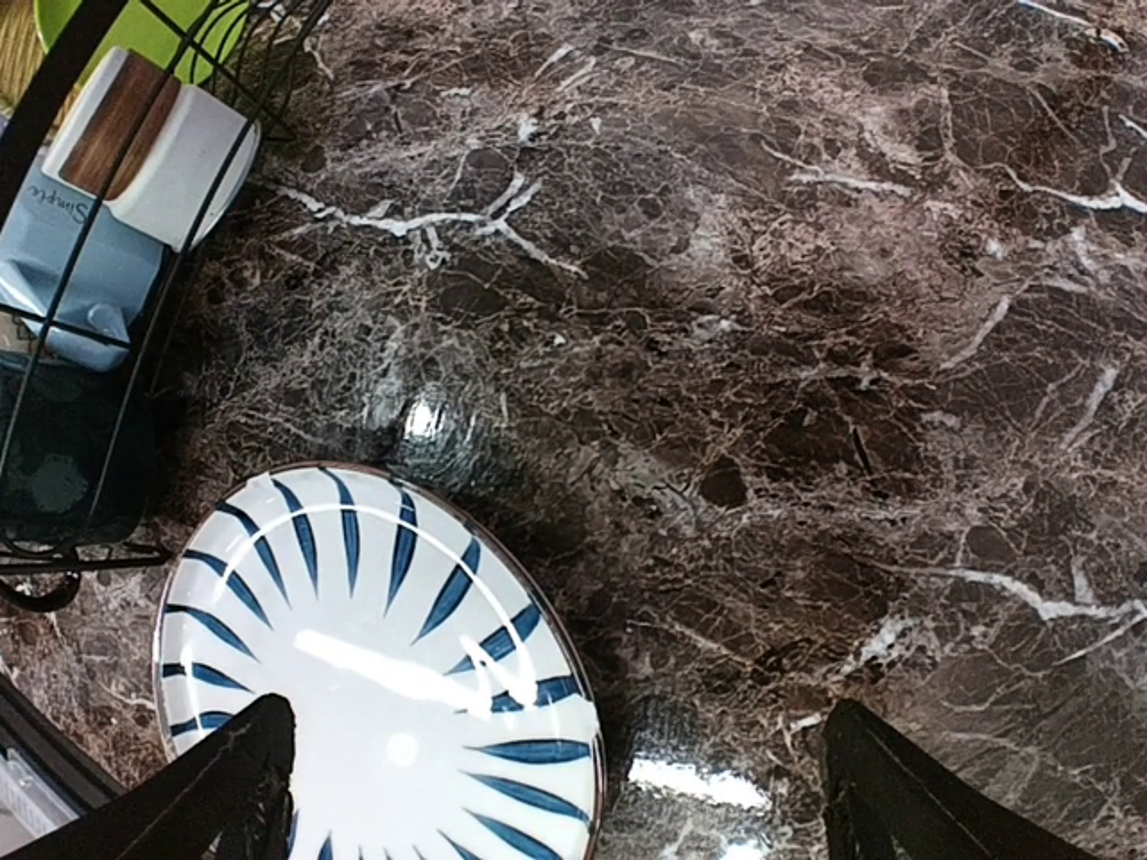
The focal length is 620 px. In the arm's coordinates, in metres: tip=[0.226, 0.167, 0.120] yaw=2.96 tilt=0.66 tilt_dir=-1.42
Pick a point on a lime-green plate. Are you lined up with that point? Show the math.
Lime-green plate: at (137, 31)
Spot straight below the gripper: (642, 636)
Gap right in the picture: about -0.283 m
Gap up in the picture: about 0.330 m
Picture right, in the arm's axes = (cos(yaw), sin(yaw)) = (cos(2.96), sin(2.96)) = (-0.984, 0.181)
Picture up, in the arm's axes = (-sin(yaw), cos(yaw)) = (-0.181, -0.984)
Move = gap right * picture right + gap up * picture up = -0.283 * (-0.984, 0.181) + 0.330 * (-0.181, -0.984) = (0.219, -0.376) m
Goal = tip + move = (0.226, 0.167) + (0.219, -0.376) = (0.445, -0.209) m
Length of the move = sqrt(0.219^2 + (-0.376)^2) = 0.435 m
Lined up (within 0.02 m)? 0.435 >= 0.02, so no
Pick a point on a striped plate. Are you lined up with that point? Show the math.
Striped plate: at (332, 590)
Spot straight below the gripper: (642, 636)
Gap right in the picture: about -0.109 m
Gap up in the picture: about 0.014 m
Picture right, in the arm's axes = (cos(yaw), sin(yaw)) = (cos(2.96), sin(2.96)) = (-0.984, 0.181)
Picture up, in the arm's axes = (-sin(yaw), cos(yaw)) = (-0.181, -0.984)
Move = gap right * picture right + gap up * picture up = -0.109 * (-0.984, 0.181) + 0.014 * (-0.181, -0.984) = (0.105, -0.034) m
Goal = tip + move = (0.226, 0.167) + (0.105, -0.034) = (0.331, 0.133) m
Length of the move = sqrt(0.105^2 + (-0.034)^2) = 0.110 m
Lined up (within 0.02 m)? 0.110 >= 0.02, so no
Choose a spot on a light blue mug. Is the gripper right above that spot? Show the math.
Light blue mug: at (120, 260)
Spot straight below the gripper: (642, 636)
Gap right in the picture: about -0.237 m
Gap up in the picture: about 0.161 m
Picture right, in the arm's axes = (cos(yaw), sin(yaw)) = (cos(2.96), sin(2.96)) = (-0.984, 0.181)
Picture up, in the arm's axes = (-sin(yaw), cos(yaw)) = (-0.181, -0.984)
Move = gap right * picture right + gap up * picture up = -0.237 * (-0.984, 0.181) + 0.161 * (-0.181, -0.984) = (0.204, -0.201) m
Goal = tip + move = (0.226, 0.167) + (0.204, -0.201) = (0.430, -0.034) m
Length of the move = sqrt(0.204^2 + (-0.201)^2) = 0.286 m
Lined up (within 0.02 m)? 0.286 >= 0.02, so no
